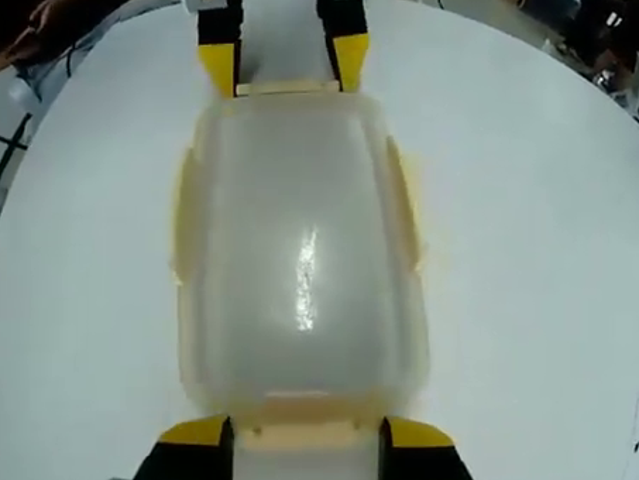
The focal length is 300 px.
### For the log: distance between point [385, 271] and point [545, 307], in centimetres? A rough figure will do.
11 centimetres

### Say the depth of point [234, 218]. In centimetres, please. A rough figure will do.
14 centimetres

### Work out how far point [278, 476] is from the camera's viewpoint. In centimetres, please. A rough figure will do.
10 centimetres

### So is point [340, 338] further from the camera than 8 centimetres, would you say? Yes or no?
yes

